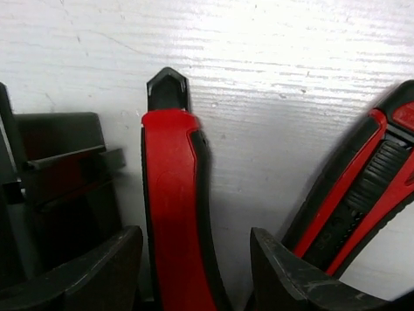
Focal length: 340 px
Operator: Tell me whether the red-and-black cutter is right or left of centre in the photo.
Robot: right
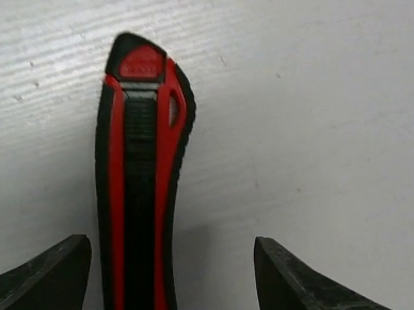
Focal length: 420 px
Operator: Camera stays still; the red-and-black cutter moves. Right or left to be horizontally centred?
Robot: right
